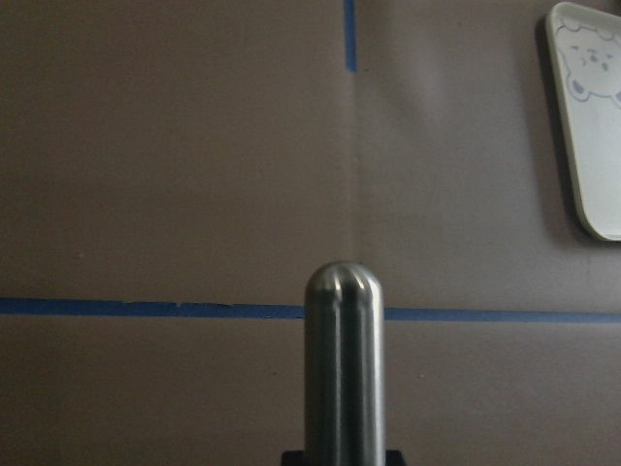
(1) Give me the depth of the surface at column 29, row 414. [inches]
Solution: around 10.2 inches
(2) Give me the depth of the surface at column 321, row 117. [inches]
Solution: around 14.3 inches
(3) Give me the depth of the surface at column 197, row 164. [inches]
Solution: around 12.6 inches
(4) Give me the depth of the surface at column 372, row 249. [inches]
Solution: around 14.1 inches
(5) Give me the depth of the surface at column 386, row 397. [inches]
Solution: around 13.4 inches
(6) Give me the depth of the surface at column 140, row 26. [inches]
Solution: around 12.7 inches
